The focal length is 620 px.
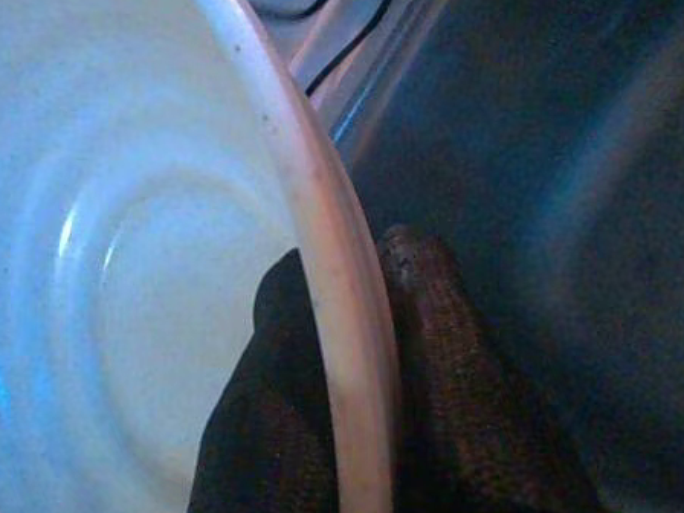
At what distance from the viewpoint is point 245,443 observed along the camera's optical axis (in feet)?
0.203

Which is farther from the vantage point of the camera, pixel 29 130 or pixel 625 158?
pixel 625 158

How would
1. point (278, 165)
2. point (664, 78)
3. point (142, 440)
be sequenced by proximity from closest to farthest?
point (278, 165), point (142, 440), point (664, 78)

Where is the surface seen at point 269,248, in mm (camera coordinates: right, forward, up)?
(-14, 114, 1)

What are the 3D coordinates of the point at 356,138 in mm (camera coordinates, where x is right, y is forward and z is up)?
(9, 428, 81)

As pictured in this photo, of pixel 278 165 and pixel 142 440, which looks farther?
pixel 142 440

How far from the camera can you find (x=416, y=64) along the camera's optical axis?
42.3cm

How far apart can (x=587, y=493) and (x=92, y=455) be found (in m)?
0.121

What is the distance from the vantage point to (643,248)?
413 millimetres

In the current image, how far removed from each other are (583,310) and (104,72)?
37.1 cm

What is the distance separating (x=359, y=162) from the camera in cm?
42.2

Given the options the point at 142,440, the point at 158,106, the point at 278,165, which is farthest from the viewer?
the point at 142,440

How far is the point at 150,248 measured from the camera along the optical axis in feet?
0.441

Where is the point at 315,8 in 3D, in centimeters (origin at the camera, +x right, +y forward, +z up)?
(-2.1, 46.9, 18.9)

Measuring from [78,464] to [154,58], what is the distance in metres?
0.097

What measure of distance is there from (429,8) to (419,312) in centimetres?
39.6

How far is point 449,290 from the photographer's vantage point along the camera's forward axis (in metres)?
0.075

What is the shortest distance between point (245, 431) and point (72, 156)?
97 mm

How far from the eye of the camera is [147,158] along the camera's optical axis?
12.6 cm

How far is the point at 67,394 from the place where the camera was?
0.487 ft

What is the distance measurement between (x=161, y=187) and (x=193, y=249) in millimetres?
15

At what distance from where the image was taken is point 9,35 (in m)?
0.121

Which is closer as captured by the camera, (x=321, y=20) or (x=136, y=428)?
(x=136, y=428)
